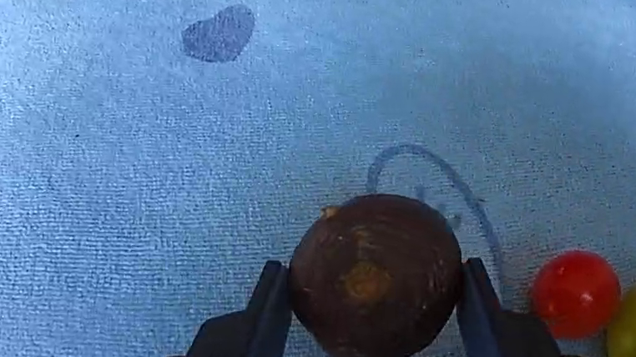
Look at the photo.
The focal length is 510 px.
How far apart, point to point, are the blue-clothed table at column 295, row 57 and the dark brown fruit at column 376, row 290 (centimetres)?
12.1
Work out how far the dark brown fruit is from the camera's viewpoint. Answer in centimetres.
10.7
What's the minimum gripper opening that fits around the dark brown fruit (centimetres)?
4.1
